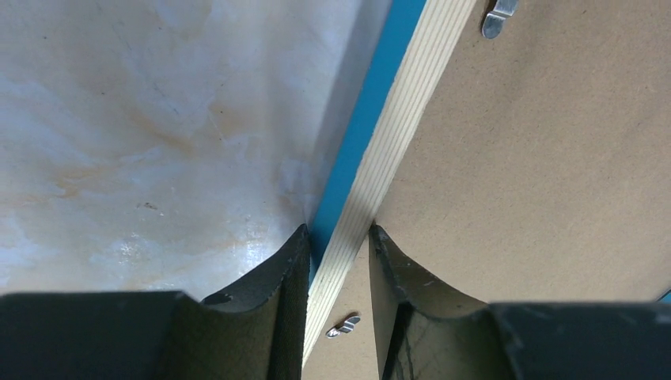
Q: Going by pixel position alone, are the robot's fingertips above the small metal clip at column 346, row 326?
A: yes
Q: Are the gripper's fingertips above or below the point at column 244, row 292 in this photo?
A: above
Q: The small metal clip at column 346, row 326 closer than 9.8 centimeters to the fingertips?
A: yes
